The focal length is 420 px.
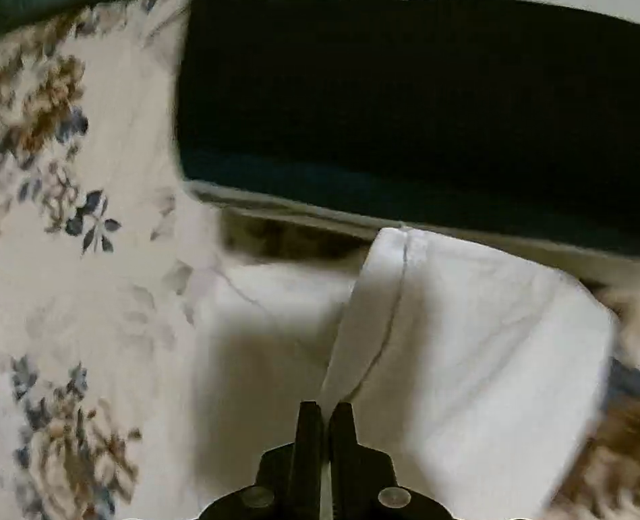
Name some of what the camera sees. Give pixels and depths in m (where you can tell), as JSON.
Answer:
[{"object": "white garment", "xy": [469, 335]}, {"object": "bedspread", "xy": [11, 268], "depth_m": 0.331}]

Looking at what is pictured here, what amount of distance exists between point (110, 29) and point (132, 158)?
0.739 ft

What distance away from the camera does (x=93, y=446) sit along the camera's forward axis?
0.26m

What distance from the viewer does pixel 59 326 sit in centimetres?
29.4

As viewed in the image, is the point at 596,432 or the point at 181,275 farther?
the point at 181,275

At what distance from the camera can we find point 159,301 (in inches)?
10.66

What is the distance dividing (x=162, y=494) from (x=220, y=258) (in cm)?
16.5

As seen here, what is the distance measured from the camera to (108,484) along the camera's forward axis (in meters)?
0.25

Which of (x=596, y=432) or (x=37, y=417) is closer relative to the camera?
(x=596, y=432)

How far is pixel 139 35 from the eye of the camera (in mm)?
365

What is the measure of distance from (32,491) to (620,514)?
448 millimetres

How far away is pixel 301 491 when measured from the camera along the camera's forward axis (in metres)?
0.08

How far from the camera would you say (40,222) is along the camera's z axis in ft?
1.09

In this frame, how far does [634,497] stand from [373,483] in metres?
0.19

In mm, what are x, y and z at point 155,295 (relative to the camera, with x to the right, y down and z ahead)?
(-115, 23, 273)

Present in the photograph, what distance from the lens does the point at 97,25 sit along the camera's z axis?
0.40 metres

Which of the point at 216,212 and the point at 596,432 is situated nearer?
the point at 596,432

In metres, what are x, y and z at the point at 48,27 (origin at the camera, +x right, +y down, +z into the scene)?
(-0.412, -0.372, 0.460)
